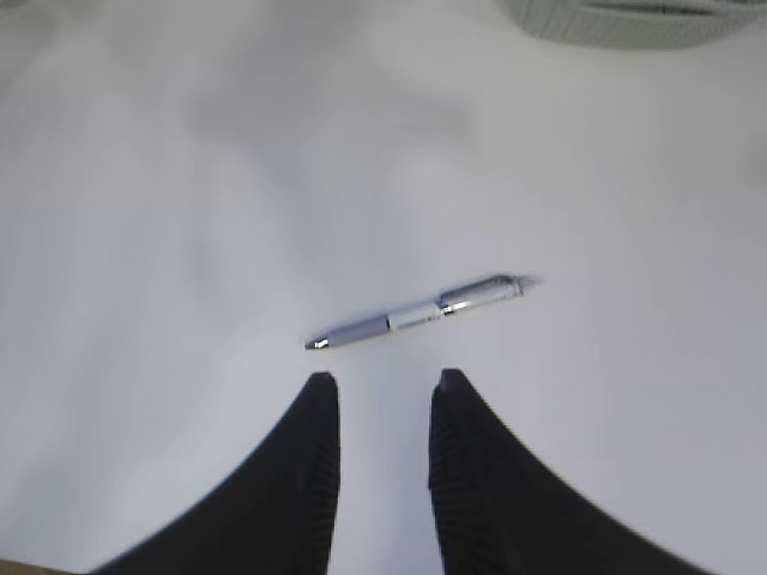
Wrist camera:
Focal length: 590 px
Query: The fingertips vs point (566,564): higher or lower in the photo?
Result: Higher.
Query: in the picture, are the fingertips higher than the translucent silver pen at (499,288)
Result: No.
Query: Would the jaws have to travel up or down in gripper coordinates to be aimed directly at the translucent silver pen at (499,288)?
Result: Down.
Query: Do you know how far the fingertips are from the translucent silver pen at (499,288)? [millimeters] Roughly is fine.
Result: 245 mm.
